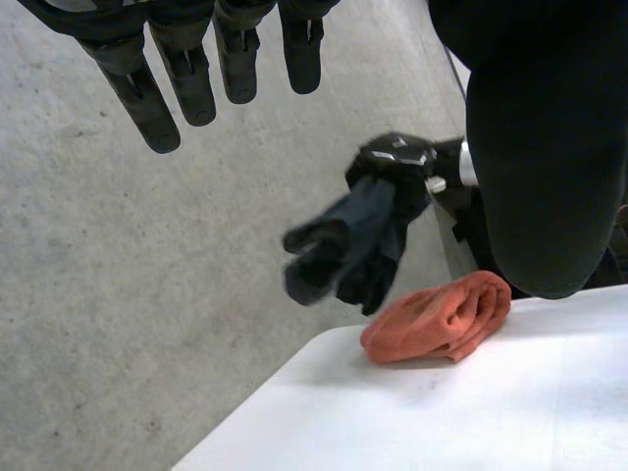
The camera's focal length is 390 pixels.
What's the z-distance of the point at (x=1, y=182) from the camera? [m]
0.548 metres.
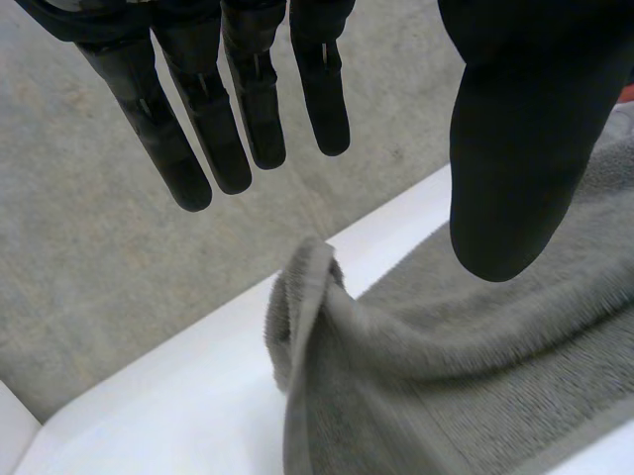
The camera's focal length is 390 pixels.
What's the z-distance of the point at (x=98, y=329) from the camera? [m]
0.638 metres.
